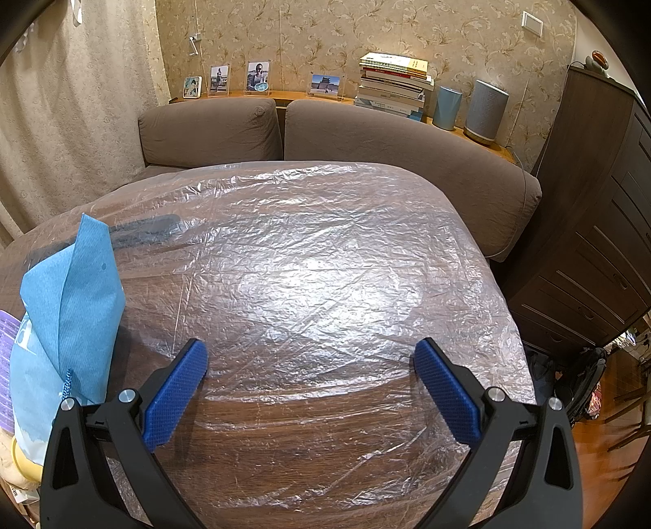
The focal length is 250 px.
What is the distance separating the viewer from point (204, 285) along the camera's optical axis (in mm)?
131

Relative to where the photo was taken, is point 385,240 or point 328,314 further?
point 385,240

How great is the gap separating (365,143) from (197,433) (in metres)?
0.81

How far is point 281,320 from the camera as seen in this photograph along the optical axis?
0.12m

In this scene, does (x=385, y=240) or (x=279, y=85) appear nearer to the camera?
(x=385, y=240)

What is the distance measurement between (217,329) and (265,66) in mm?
1156

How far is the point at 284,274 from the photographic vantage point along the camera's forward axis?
137mm

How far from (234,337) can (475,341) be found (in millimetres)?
126

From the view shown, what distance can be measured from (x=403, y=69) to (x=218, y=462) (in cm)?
93.8

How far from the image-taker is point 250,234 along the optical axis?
6.14 inches

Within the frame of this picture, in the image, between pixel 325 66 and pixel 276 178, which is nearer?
pixel 276 178

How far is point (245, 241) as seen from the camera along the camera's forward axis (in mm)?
152

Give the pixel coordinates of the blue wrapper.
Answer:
(77, 309)

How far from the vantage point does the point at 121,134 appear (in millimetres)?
895

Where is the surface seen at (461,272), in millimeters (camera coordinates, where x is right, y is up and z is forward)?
(94, 3, 143)

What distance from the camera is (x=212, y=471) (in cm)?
7.4

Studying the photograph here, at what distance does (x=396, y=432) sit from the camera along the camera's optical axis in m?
0.09

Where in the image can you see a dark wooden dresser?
(602, 228)

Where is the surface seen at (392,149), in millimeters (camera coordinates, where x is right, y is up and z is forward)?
(235, 392, 674)

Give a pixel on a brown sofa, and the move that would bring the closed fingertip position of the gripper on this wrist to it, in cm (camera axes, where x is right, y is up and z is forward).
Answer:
(407,147), offset (27.8, 43.0, 52.2)
